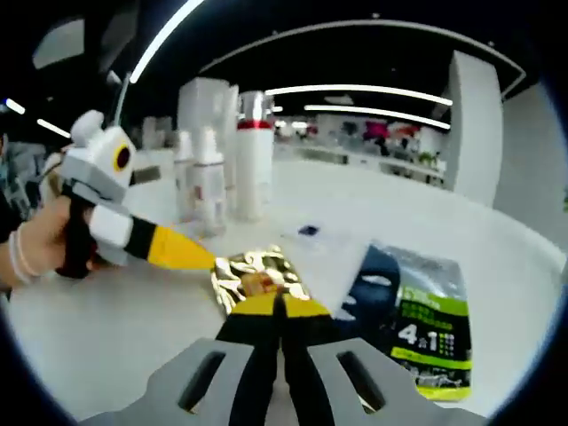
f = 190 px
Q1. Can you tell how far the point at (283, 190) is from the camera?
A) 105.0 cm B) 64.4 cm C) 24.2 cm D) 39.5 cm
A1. D)

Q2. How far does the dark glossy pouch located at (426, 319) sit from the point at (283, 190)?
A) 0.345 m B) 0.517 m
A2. A)

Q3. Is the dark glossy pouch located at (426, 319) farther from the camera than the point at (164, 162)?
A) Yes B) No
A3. B)

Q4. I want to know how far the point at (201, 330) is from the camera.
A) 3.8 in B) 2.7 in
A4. A)

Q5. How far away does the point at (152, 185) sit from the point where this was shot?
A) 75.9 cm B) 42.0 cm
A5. B)

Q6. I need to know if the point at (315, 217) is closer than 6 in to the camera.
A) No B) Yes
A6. A)

